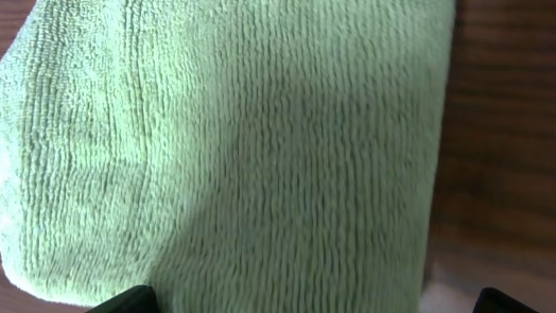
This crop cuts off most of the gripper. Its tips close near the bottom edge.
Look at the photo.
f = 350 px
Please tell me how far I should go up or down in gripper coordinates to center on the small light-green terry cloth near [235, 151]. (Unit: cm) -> Up by 3.7 centimeters
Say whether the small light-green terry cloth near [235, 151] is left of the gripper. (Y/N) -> Y
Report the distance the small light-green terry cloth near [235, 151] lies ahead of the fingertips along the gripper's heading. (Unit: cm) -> Approx. 2.2 centimeters
